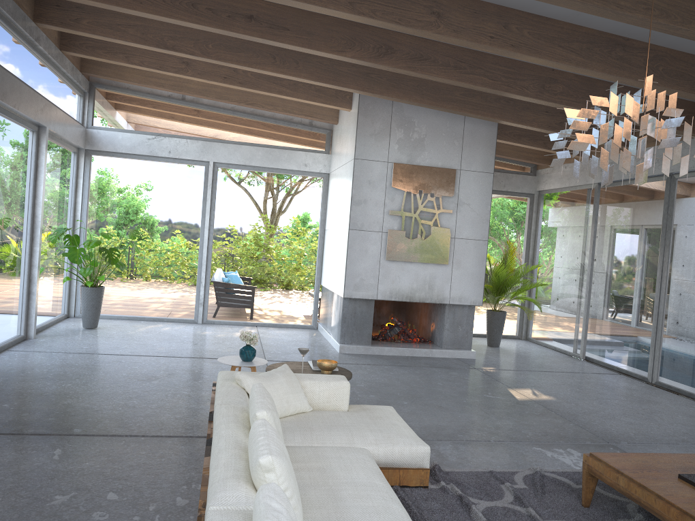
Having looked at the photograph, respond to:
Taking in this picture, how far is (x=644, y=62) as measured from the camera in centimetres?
574

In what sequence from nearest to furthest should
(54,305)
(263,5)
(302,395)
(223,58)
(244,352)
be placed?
(302,395), (244,352), (263,5), (223,58), (54,305)

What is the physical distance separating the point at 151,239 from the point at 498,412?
233 inches

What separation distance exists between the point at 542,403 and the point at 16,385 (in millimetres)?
5160

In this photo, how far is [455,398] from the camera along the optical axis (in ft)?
20.6

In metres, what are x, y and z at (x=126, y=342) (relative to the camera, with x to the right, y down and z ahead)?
(-2.90, 1.07, 7.93)

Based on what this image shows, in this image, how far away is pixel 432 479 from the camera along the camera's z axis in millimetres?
4012

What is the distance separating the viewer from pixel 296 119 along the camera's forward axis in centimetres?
1022

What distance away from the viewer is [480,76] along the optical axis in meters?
6.66

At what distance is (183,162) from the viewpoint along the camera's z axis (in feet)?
32.3

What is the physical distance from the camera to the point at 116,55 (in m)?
8.06

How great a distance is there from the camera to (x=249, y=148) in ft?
32.9

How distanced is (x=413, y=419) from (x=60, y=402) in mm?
3039

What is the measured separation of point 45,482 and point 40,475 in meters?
0.13

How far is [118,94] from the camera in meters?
9.65

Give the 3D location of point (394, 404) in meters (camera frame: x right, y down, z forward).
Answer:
(0.46, 1.40, 5.88)

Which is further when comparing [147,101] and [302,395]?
[147,101]

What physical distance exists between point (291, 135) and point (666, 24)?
21.7 ft

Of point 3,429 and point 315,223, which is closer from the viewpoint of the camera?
point 3,429

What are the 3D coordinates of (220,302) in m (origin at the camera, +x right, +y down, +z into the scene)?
(-2.13, 0.71, 10.11)

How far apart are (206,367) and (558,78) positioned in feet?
16.9

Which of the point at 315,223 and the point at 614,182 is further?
the point at 315,223

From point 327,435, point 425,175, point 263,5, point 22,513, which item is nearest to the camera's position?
point 22,513
